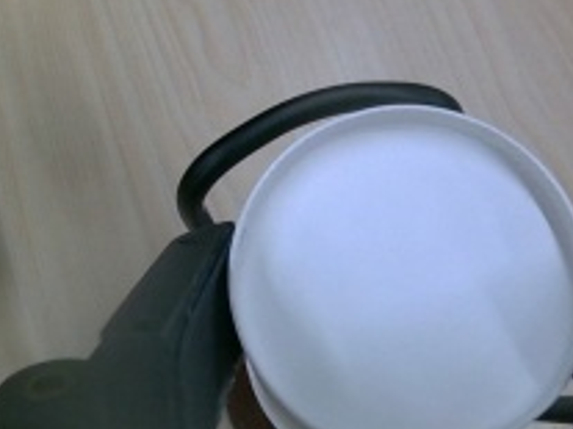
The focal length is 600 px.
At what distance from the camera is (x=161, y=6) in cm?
29.4

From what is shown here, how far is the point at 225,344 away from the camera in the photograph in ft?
0.287

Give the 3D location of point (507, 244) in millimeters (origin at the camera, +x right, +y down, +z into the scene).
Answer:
(32, 4, 84)

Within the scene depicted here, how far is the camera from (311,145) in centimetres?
8.9

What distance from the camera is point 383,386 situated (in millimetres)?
79

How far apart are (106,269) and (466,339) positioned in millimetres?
202

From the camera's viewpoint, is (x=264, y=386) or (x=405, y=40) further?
(x=405, y=40)

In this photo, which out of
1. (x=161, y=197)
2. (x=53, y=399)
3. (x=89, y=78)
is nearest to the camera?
(x=53, y=399)

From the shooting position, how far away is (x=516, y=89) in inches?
10.54

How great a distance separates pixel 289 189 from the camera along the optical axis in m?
0.089

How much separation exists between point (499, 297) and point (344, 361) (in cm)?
2.3

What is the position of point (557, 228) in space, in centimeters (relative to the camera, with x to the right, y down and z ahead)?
(3.9, 0.2, 8.3)

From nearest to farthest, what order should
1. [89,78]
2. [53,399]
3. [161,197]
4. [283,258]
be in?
[53,399] → [283,258] → [161,197] → [89,78]

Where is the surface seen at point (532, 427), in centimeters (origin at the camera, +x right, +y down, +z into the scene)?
(9.7, 8.4, 22.6)

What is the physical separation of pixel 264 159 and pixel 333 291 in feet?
0.613

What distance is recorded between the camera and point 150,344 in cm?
7.0

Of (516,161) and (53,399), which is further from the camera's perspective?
(516,161)

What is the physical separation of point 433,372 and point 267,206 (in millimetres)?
33

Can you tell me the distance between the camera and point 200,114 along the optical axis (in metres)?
0.275

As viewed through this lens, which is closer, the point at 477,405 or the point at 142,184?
the point at 477,405

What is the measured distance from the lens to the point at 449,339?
80 millimetres

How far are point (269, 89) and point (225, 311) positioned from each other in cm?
20.0

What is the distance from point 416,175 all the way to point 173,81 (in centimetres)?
21.3
